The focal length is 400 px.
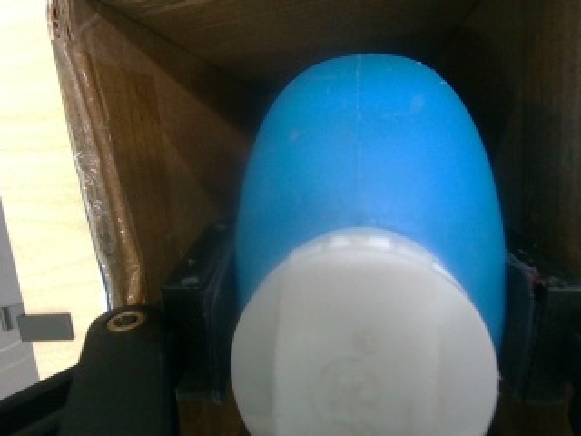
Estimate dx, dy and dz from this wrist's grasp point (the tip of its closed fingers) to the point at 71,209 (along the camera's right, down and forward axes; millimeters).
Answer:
(-173, -13, 179)

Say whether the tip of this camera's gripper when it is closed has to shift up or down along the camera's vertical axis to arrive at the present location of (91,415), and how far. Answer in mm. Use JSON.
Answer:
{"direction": "down", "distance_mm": 18}

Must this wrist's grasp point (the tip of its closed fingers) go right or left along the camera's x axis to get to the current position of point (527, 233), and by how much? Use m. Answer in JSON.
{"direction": "right", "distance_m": 0.036}

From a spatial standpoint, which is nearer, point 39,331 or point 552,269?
point 552,269

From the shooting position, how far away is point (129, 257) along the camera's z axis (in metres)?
0.08

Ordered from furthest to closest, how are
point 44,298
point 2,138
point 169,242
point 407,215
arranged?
point 44,298 → point 2,138 → point 169,242 → point 407,215

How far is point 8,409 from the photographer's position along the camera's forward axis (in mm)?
64

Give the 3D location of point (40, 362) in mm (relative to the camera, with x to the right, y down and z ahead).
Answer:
(-195, 114, 320)

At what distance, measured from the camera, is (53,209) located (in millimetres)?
294

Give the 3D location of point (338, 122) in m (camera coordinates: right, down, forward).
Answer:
(0.009, -0.018, 0.074)

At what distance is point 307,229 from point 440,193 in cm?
2.5

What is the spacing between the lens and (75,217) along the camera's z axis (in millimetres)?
293

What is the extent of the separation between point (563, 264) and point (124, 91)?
102 millimetres

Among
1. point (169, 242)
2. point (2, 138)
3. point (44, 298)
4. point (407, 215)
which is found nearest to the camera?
point (407, 215)

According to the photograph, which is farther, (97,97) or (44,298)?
(44,298)

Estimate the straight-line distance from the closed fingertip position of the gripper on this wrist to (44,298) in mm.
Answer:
290

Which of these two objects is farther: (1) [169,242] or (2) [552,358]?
(1) [169,242]

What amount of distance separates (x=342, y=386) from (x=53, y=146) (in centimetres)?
29.6

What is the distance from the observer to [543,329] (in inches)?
2.64

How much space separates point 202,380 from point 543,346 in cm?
6.3

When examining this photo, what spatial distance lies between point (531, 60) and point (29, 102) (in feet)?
1.01

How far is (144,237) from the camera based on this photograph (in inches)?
3.23

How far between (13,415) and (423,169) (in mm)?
79

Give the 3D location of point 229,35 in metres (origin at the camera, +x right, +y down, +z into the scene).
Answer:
(-0.014, -0.043, 0.094)

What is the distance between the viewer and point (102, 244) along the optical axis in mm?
76

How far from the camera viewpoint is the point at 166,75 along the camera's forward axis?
95mm

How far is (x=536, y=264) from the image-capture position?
0.239 ft
